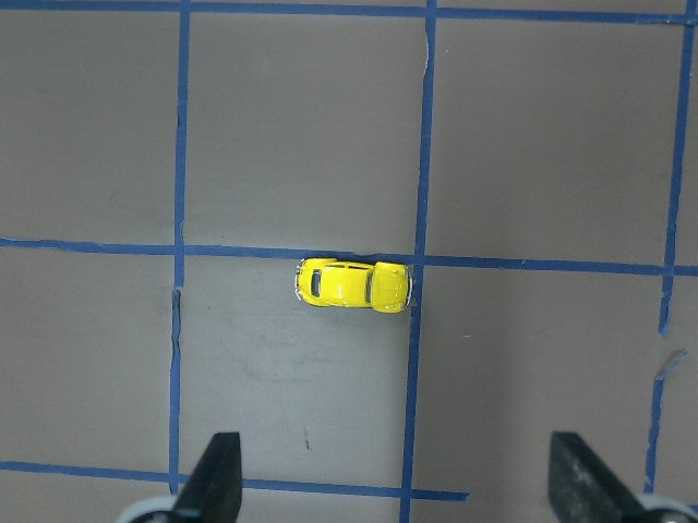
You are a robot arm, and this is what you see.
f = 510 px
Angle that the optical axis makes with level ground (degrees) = 86
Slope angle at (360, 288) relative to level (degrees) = 13
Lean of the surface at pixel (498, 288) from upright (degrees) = 90
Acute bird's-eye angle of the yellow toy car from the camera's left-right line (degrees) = 4
